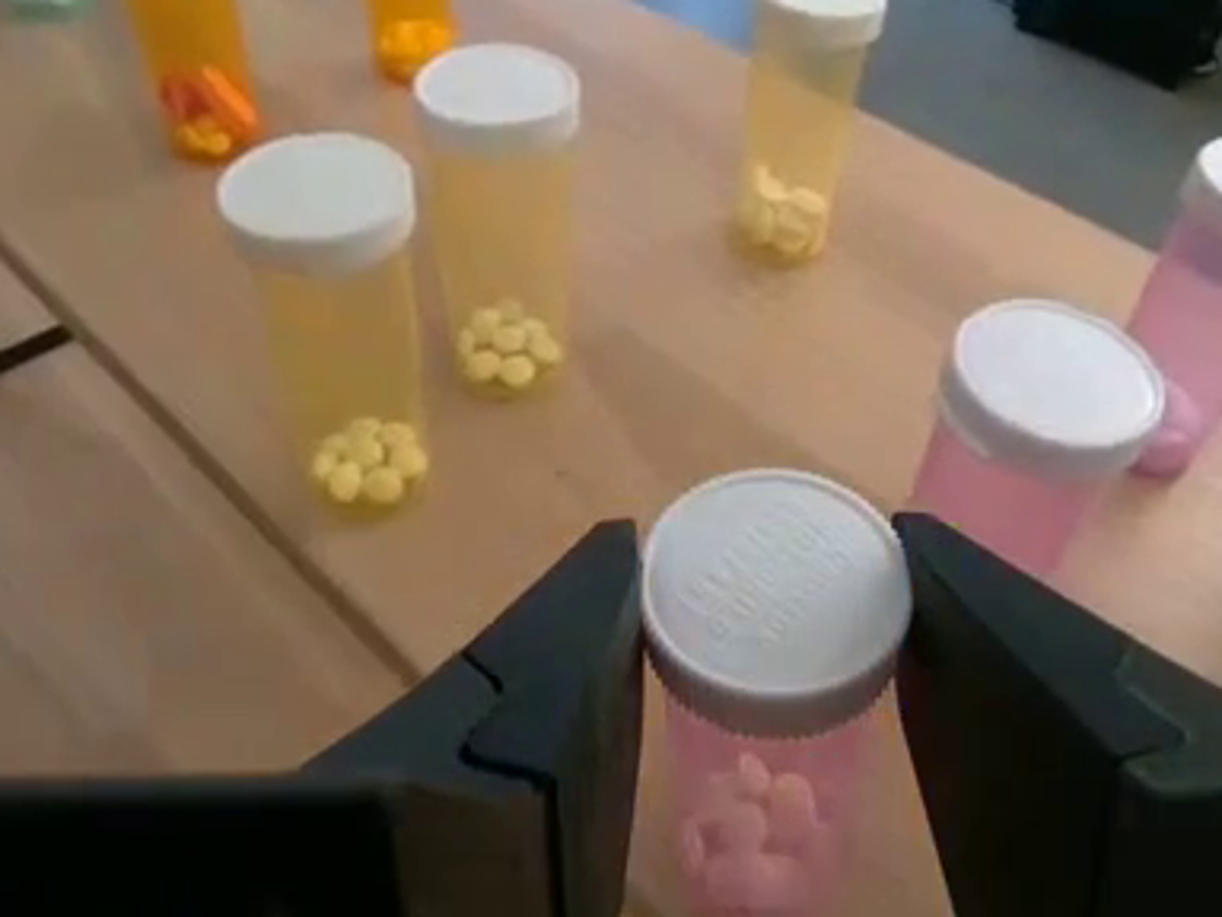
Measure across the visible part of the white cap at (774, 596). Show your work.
Real size: about 2.6 cm
Endpoints: (774, 472), (774, 733)
Size in pixels = 733 - 472 = 261 px
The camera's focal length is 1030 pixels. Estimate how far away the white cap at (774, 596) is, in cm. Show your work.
Depth = focal length * real size / size in pixels = 1030 * 2.6 / 261 = 10.3 cm
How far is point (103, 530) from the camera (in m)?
0.348
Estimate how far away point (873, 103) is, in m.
2.340
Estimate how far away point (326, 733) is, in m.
0.304
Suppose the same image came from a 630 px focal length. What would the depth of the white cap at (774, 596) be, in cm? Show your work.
Depth = focal length * real size / size in pixels = 630 * 2.6 / 261 = 6.3 cm
